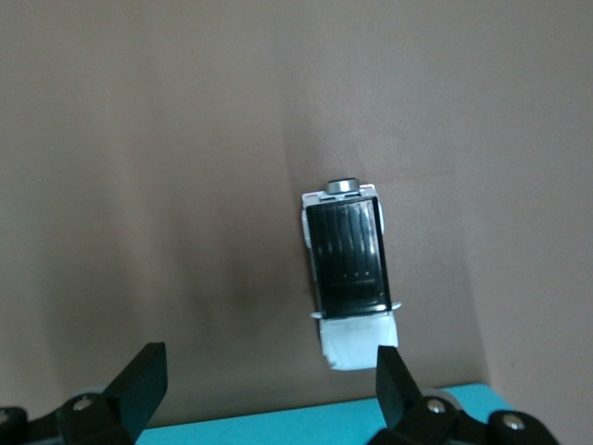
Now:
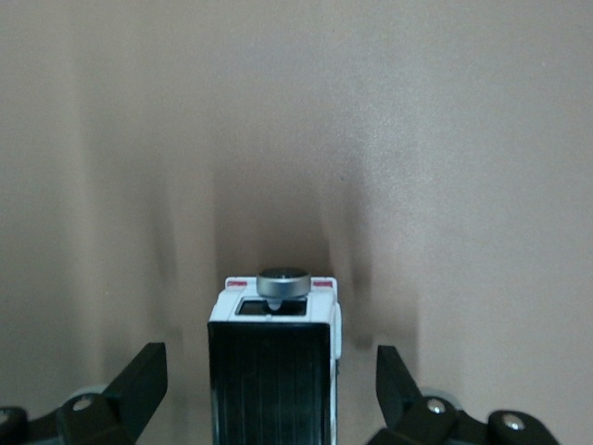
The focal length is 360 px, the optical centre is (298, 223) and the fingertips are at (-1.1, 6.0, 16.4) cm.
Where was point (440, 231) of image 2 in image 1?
[437, 147]
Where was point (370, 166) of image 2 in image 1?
[384, 111]
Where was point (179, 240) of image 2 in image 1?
[263, 178]
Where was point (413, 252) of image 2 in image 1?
[421, 163]
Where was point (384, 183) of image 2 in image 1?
[395, 120]
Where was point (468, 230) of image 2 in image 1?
[455, 143]
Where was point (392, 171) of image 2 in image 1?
[399, 112]
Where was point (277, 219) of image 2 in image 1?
[328, 153]
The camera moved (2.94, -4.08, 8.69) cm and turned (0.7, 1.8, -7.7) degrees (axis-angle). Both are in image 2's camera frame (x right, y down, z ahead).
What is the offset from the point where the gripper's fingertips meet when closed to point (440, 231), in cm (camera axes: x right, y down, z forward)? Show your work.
In image 1: (437, 147)
Lens distortion: small
With the camera's turn undone = (437, 147) rotated by (-0.7, -1.8, 7.7) degrees = (432, 171)
Disparity in y = 171 - 231 = -60 px
Pixels from centre = 171 - 223 = -52 px
Depth = (focal length * move down - pixels from centre * move ahead) / disparity = (360 * (-4.08) - (-52) * 8.69) / (-60) = (-1468.8 - (-451.88)) / (-60) = -1016.92 / (-60) = 16.9 cm
Right of the camera = (x - centre x) * depth / focal length = (440 - 298) * 16.9 / 360 = 6.7 cm
Down from the camera = (y - centre y) * depth / focal length = (231 - 223) * 16.9 / 360 = 0.4 cm
Offset = (right, down, depth) - fingertips = (6.7, 0.4, 16.9) - (-1.1, 6.0, 16.4) = (7.8, -5.6, 0.5) cm
Would closing now pinch that exact spot? no
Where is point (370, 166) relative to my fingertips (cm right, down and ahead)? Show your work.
In image 1: (384, 111)
Lens distortion: small
With the camera's turn undone = (384, 111) rotated by (-0.7, -1.8, 7.7) degrees = (386, 128)
Disparity in y = 128 - 166 = -38 px
Pixels from centre = 128 - 223 = -95 px
Depth = (focal length * move down - pixels from centre * move ahead) / disparity = (360 * (-4.08) - (-95) * 8.69) / (-38) = (-1468.8 - (-825.55)) / (-38) = -643.25 / (-38) = 16.9 cm
Right of the camera = (x - centre x) * depth / focal length = (370 - 298) * 16.9 / 360 = 3.4 cm
Down from the camera = (y - centre y) * depth / focal length = (166 - 223) * 16.9 / 360 = -2.7 cm
Offset = (right, down, depth) - fingertips = (3.4, -2.7, 16.9) - (-1.1, 6.0, 16.4) = (4.5, -8.7, 0.5) cm
Would closing now pinch that exact spot? no
